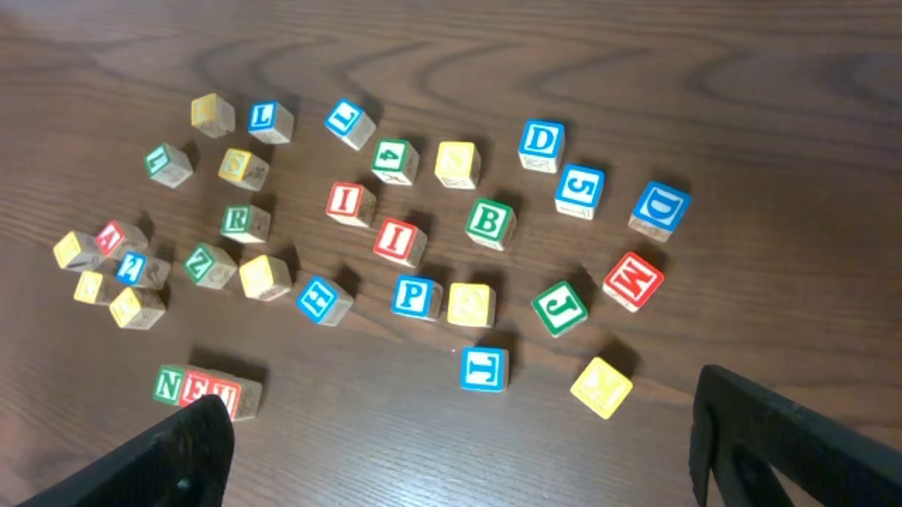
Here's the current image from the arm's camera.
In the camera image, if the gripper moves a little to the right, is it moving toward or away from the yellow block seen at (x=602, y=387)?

toward

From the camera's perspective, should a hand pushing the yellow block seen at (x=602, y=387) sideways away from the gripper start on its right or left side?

left

